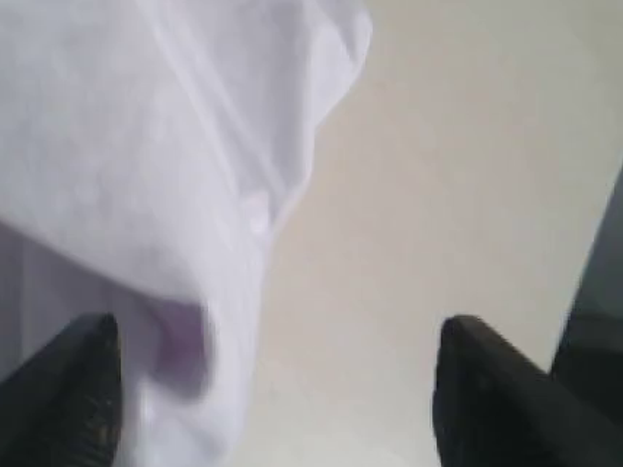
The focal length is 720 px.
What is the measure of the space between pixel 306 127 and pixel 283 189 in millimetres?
34

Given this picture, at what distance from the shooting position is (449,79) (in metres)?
0.416

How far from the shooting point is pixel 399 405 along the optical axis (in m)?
0.390

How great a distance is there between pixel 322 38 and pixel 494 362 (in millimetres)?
282

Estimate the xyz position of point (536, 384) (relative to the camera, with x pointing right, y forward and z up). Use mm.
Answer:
(29, 96, -19)

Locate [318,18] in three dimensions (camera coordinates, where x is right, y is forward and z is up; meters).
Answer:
(0.003, 0.356, 0.109)

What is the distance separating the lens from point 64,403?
0.092 m

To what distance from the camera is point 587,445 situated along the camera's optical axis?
83 millimetres

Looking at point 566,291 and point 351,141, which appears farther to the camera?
point 566,291

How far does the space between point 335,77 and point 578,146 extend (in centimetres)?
20.4

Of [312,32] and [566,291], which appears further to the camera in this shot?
[566,291]

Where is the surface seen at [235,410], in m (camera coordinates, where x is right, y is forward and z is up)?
(-0.033, 0.315, -0.075)

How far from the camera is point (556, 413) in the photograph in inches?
3.52

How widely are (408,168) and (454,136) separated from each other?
42 millimetres

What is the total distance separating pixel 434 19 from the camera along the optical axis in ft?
1.345

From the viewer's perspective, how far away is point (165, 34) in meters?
0.298

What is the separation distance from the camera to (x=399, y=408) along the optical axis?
15.34 inches

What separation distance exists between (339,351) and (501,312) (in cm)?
12.2

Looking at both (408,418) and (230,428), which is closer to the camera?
(230,428)

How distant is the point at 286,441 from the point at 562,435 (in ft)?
0.905

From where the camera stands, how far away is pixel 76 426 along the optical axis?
3.84 inches
